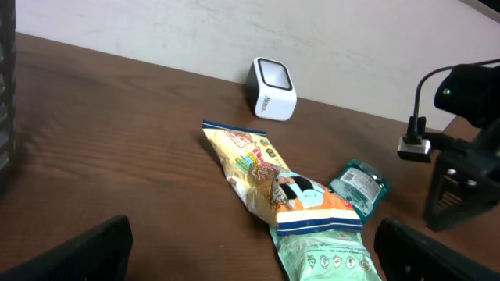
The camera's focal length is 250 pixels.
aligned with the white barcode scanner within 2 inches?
no

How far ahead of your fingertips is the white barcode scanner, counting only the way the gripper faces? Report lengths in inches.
16.0 inches

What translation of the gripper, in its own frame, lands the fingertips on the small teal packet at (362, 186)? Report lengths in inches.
right by 6.5 inches; down by 6.1 inches; forward by 9.4 inches

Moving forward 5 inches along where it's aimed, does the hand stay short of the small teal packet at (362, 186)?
yes

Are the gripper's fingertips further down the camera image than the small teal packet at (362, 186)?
yes

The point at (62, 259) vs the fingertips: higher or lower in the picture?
lower

